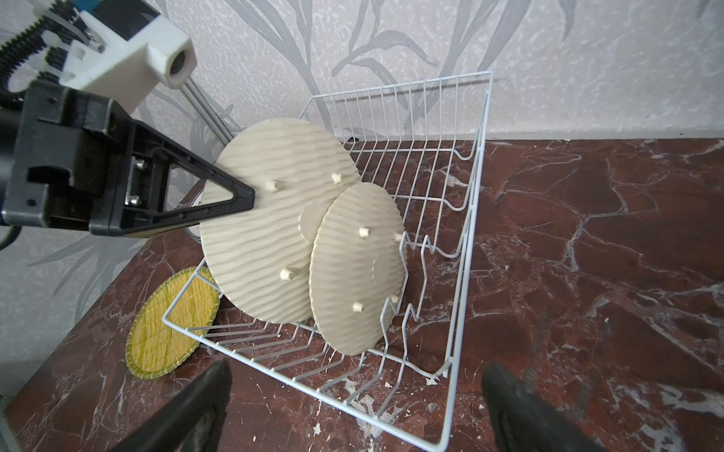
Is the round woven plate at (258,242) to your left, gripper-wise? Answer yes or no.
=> yes
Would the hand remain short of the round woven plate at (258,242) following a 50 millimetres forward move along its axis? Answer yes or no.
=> yes
